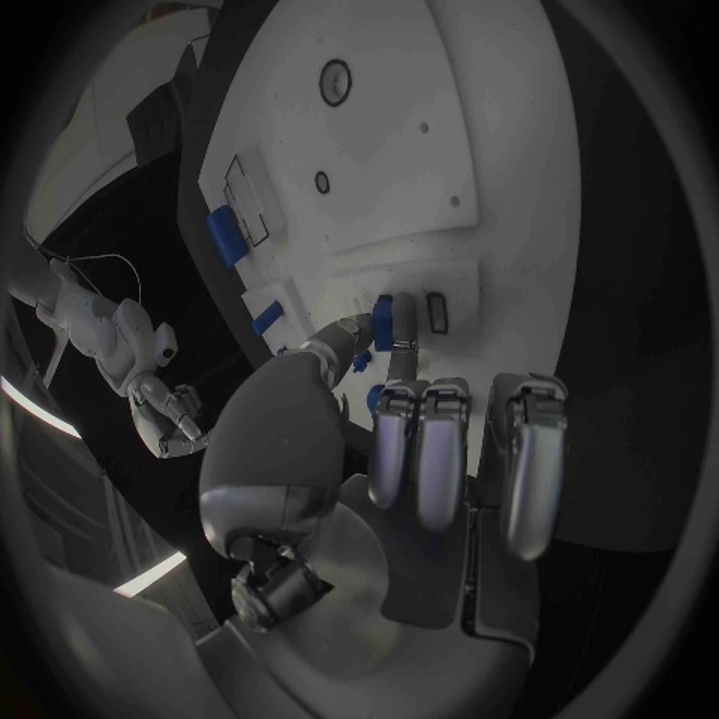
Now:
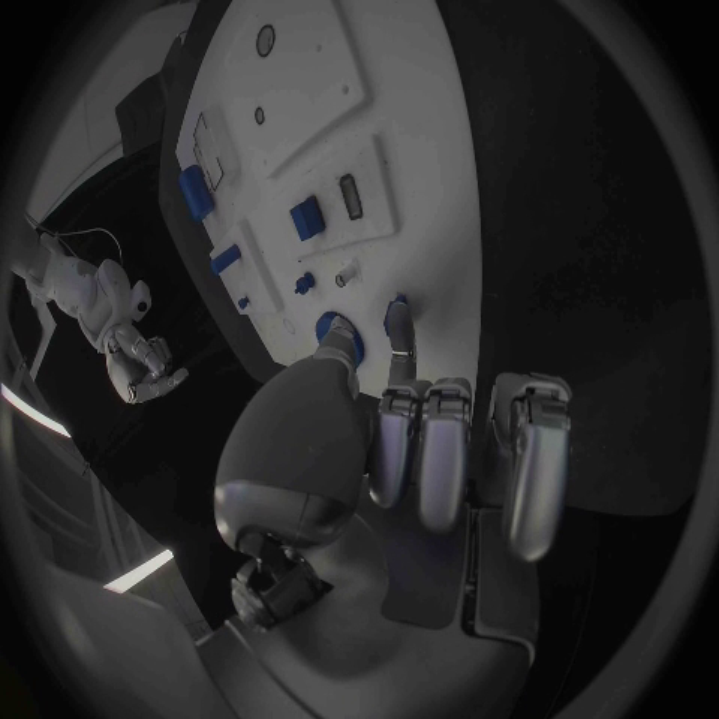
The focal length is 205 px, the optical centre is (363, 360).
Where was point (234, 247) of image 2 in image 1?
[276, 304]
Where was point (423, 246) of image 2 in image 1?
[498, 367]
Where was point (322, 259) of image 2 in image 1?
hidden
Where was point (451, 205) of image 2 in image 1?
[533, 344]
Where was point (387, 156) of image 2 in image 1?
[482, 283]
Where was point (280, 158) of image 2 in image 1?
[350, 242]
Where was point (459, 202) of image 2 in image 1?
[540, 344]
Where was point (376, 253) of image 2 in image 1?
[449, 359]
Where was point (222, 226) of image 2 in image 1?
[258, 274]
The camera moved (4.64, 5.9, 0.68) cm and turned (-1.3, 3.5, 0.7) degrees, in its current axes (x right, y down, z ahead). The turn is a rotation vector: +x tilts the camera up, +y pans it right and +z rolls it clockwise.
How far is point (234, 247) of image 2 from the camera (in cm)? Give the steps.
Match in image 1: (276, 304)
Lens distortion: too large to triangulate
Depth: about 21.5 cm
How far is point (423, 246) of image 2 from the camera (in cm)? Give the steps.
Match in image 1: (498, 367)
Lens distortion: too large to triangulate
Depth: about 12.1 cm
